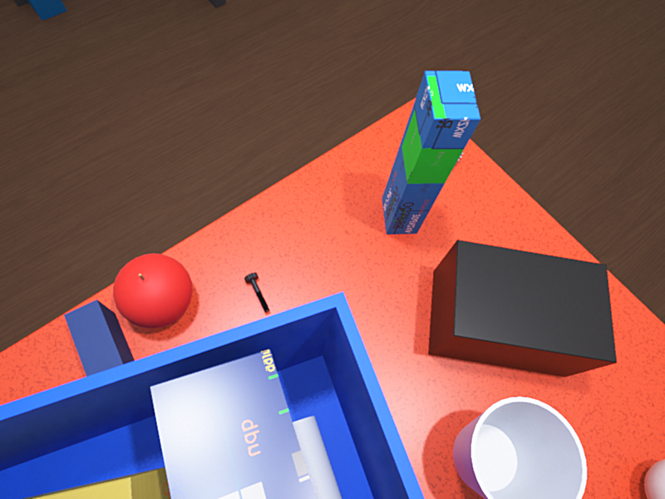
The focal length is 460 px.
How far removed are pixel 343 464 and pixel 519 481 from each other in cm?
15.7

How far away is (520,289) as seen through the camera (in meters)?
0.408

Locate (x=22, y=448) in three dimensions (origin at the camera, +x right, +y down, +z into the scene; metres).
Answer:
(-0.233, 0.150, 0.344)

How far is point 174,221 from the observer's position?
4.919ft

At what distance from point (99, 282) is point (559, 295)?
1.350 metres

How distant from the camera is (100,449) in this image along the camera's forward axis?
15.91 inches

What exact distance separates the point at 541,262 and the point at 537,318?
2.14 inches

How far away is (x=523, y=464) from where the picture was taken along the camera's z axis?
0.414m

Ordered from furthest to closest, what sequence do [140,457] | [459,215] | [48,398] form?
1. [459,215]
2. [140,457]
3. [48,398]

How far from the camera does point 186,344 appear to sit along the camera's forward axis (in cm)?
28.2

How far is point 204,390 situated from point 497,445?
301 millimetres

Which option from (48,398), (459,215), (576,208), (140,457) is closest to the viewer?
(48,398)

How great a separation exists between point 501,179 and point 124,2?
6.340 ft

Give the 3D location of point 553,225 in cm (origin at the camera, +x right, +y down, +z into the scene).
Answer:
(25.7, -2.8, 53.4)

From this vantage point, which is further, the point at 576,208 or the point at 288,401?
the point at 576,208

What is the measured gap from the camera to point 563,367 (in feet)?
1.402

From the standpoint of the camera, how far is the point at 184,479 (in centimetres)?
23.6

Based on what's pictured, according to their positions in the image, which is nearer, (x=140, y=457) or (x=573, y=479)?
(x=573, y=479)

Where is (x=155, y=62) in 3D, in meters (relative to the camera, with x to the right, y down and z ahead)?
(-0.679, -0.718, 1.762)

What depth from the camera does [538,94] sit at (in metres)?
1.839

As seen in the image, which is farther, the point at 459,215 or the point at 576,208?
the point at 576,208

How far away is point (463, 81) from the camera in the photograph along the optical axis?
0.350 meters

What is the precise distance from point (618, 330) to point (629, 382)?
0.054 m
